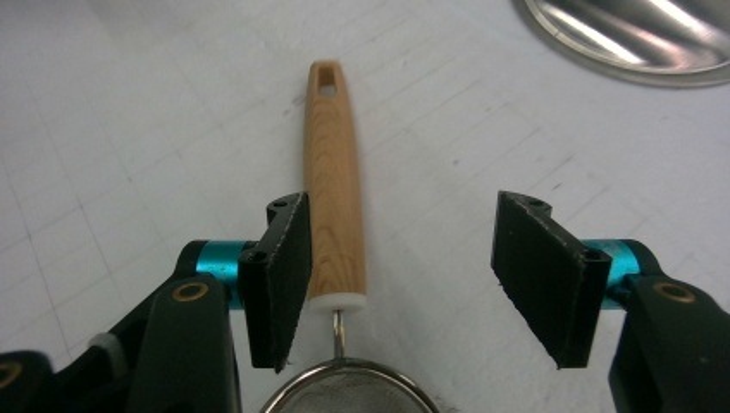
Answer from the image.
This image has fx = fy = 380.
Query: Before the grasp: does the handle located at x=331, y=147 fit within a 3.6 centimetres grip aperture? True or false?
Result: true
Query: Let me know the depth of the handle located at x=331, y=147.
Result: approximately 16.3 centimetres
